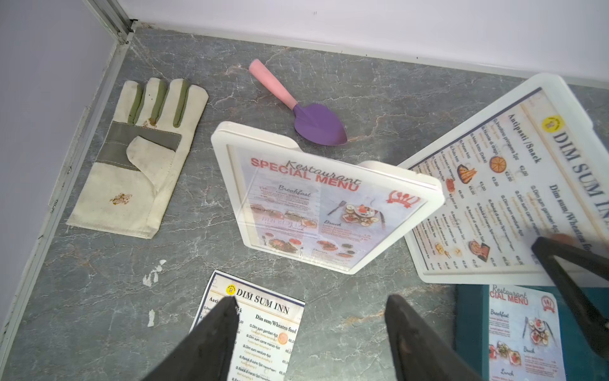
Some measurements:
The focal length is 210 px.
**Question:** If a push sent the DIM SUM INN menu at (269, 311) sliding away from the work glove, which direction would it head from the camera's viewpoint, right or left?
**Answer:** right

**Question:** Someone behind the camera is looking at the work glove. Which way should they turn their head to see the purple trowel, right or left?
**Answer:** right

